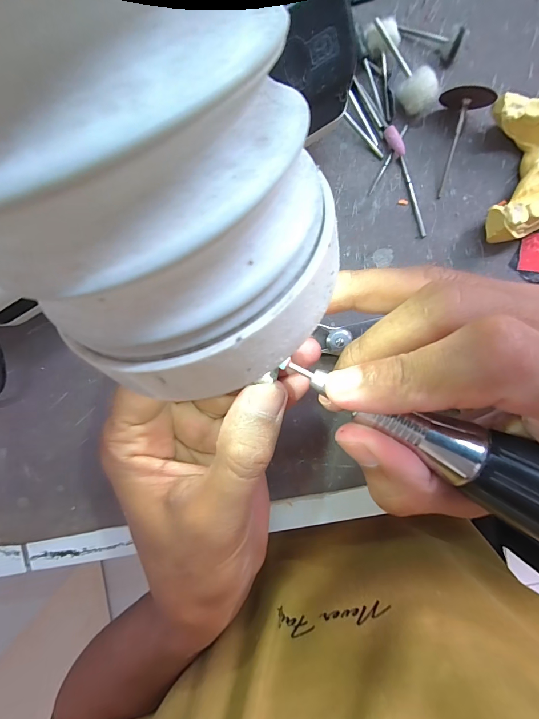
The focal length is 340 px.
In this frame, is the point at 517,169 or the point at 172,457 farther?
the point at 517,169

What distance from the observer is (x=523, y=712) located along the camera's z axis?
147 millimetres

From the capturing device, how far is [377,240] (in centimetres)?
18.5

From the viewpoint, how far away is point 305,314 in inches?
2.43

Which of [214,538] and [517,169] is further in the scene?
[517,169]

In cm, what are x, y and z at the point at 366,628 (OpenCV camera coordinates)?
(5.3, 14.8, 18.6)

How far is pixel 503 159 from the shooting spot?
18.3cm

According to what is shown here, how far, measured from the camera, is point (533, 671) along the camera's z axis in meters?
0.158

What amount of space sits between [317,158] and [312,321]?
6.00 inches

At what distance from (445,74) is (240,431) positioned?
21.4cm

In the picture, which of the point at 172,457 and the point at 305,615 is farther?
the point at 305,615

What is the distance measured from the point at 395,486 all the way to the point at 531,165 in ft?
0.600

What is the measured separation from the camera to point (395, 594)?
206 mm

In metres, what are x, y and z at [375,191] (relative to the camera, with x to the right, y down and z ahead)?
(0.057, -0.091, 0.183)

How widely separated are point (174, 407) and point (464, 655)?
186 millimetres

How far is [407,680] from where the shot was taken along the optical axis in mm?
154

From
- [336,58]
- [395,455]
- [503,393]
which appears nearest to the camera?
[503,393]

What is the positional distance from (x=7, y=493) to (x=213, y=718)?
155 millimetres

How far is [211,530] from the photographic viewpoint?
0.383 feet

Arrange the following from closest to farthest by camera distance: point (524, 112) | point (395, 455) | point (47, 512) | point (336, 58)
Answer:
point (395, 455), point (336, 58), point (524, 112), point (47, 512)

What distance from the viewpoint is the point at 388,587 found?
8.41 inches

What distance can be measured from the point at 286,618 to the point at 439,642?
0.270 feet

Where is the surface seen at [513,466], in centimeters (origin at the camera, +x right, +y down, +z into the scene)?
(6.7, 2.9, 9.3)
